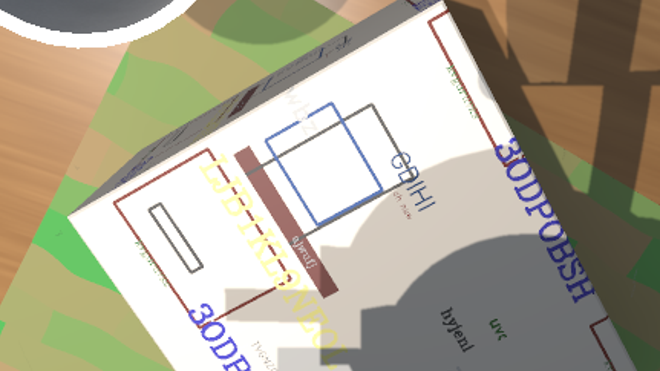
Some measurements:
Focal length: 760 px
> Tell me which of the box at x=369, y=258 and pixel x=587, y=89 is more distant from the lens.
pixel x=587, y=89
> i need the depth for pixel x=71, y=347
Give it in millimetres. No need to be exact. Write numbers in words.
three hundred two millimetres
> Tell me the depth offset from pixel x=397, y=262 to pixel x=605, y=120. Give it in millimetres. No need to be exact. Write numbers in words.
sixty-five millimetres
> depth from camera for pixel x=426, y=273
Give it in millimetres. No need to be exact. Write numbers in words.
two hundred six millimetres
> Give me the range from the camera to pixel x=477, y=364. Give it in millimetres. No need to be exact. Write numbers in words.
two hundred fourteen millimetres
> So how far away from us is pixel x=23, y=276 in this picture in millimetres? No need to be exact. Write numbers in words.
two hundred ninety-four millimetres
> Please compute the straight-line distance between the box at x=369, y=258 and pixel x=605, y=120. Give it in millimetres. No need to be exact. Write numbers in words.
one hundred eighteen millimetres
